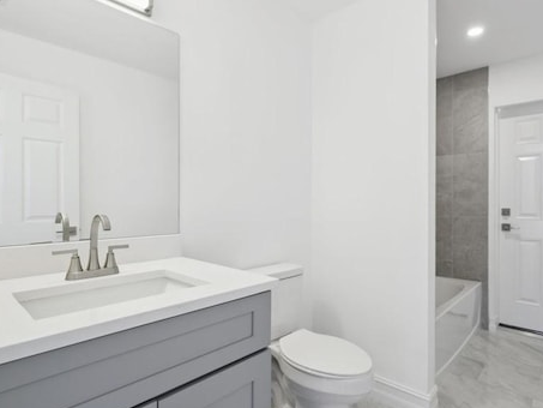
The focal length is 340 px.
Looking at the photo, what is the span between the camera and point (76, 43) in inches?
54.8

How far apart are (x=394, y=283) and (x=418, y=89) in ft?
3.52

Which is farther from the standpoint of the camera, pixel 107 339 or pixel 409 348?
pixel 409 348

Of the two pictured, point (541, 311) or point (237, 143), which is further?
point (541, 311)

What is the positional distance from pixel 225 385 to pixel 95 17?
1464 mm

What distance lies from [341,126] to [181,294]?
1.57 meters

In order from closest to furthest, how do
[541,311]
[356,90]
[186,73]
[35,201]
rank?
[35,201] < [186,73] < [356,90] < [541,311]

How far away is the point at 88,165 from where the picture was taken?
4.60 ft

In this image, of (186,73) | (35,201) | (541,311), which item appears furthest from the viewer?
(541,311)

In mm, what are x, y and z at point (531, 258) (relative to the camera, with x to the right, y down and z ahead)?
(2275, 476, 2792)

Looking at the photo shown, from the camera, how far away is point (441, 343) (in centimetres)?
218

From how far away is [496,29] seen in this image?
234 cm

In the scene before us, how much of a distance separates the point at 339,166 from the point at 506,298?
2.13m

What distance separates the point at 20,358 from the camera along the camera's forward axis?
687 millimetres

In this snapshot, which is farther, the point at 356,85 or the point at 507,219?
the point at 507,219

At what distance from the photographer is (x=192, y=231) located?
1.71m

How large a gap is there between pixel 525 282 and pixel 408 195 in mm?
1933

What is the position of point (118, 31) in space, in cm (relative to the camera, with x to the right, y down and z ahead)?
(-64, -72, 151)

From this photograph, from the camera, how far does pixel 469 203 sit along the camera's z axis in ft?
9.97

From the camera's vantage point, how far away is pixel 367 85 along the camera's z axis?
6.63 feet

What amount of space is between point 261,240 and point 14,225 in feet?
3.77

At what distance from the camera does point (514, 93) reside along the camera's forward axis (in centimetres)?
278

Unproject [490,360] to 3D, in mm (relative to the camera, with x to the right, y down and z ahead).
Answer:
(1593, 1134, 2333)
